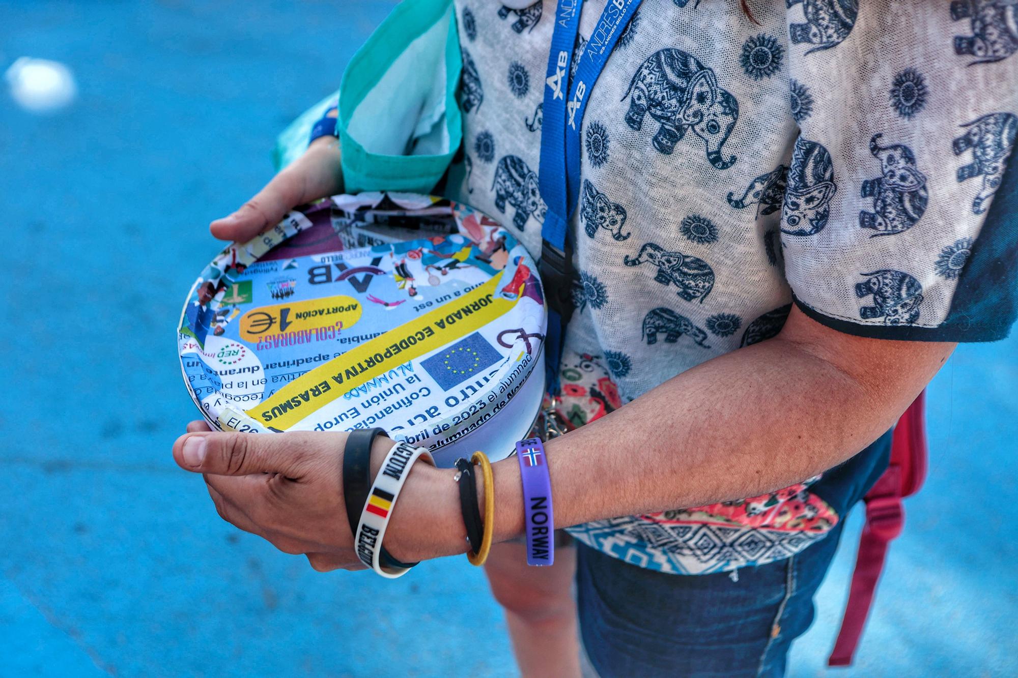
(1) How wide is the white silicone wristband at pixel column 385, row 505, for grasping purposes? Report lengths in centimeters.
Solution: 1.2
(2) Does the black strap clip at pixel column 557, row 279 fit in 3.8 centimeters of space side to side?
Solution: Yes.
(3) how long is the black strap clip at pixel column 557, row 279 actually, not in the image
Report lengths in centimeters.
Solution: 4.7
